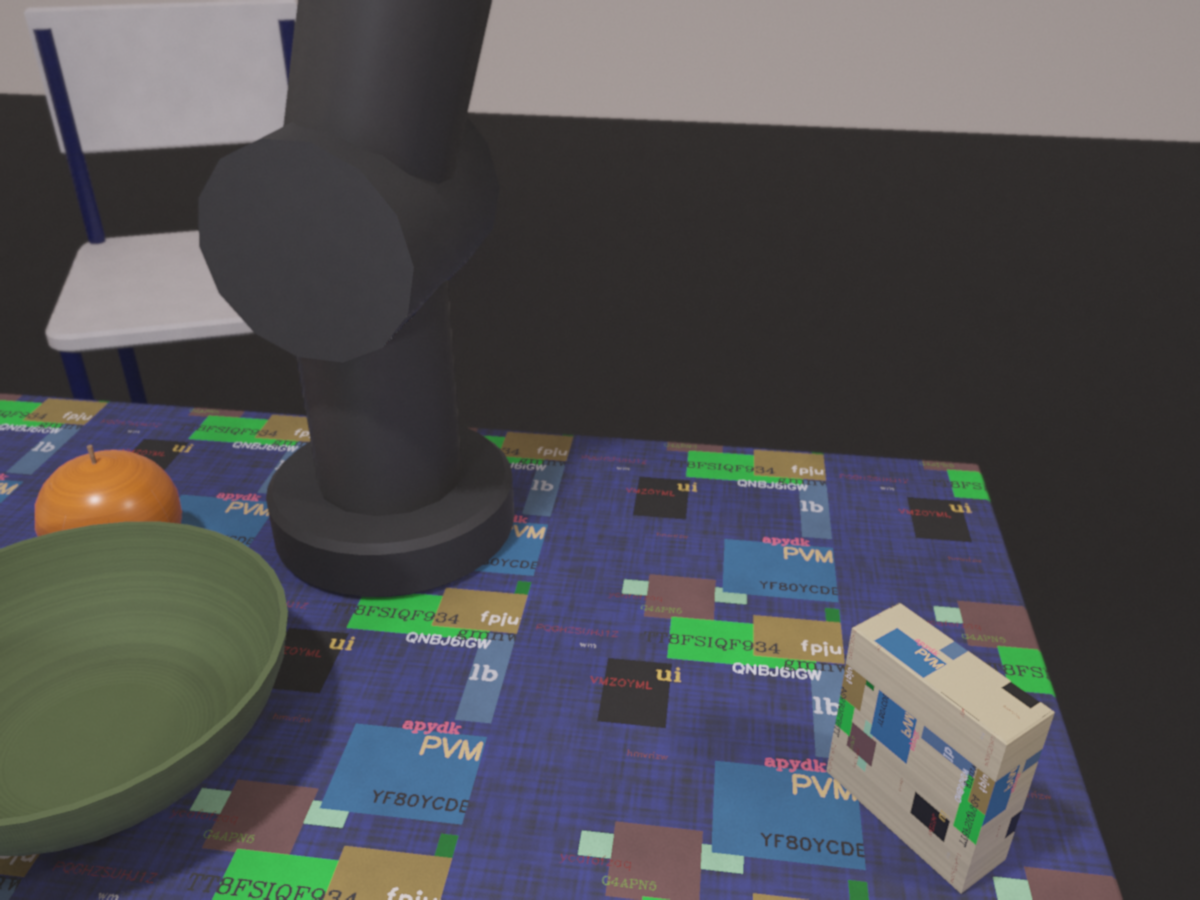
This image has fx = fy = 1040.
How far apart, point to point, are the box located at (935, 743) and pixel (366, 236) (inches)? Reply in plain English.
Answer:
approx 12.0 inches
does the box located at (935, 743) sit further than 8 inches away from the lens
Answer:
Yes
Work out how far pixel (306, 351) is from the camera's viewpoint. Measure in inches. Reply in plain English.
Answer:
Maybe 18.9 inches.
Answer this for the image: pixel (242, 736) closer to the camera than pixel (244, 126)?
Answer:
Yes
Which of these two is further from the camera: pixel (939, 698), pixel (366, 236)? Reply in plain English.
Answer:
Pixel (366, 236), it's more distant.
